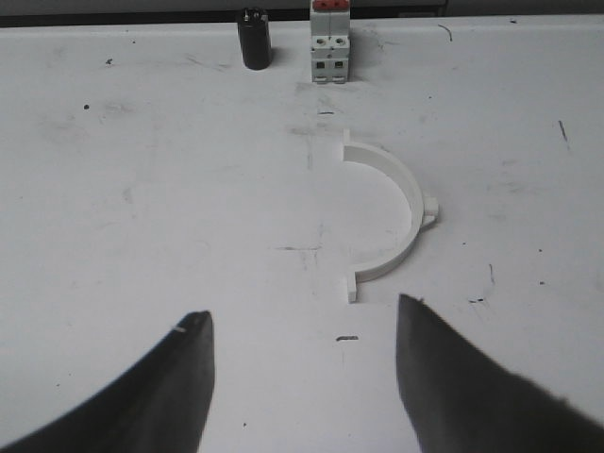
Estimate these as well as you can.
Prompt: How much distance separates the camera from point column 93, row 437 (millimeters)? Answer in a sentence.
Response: It's roughly 65 millimetres from the lens.

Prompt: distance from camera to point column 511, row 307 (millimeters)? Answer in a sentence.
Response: It's about 333 millimetres away.

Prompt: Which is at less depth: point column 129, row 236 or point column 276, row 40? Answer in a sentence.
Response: Point column 129, row 236 is closer.

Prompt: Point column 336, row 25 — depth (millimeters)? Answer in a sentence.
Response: The depth is 419 millimetres.

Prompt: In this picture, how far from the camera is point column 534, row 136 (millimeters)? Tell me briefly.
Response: 411 millimetres, roughly.

